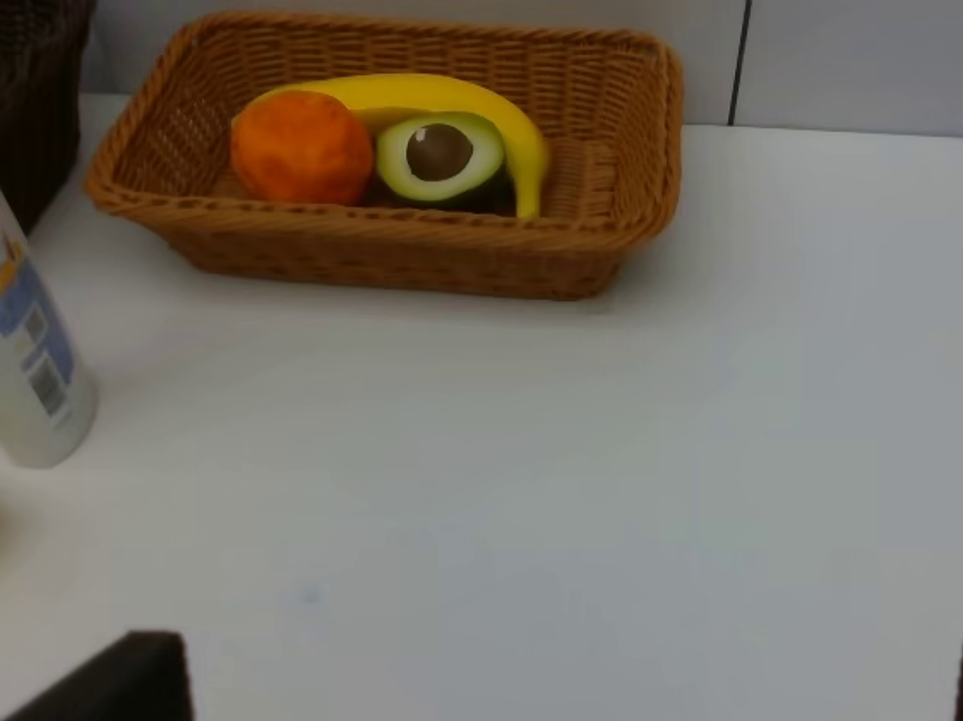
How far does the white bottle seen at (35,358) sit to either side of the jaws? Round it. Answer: My estimate is 22 centimeters to the left.
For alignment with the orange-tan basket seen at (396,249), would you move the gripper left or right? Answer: Hmm, left.
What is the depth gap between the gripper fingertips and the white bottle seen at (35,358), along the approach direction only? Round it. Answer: Looks like 33 centimeters.
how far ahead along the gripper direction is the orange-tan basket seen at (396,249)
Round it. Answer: 42 centimeters forward.
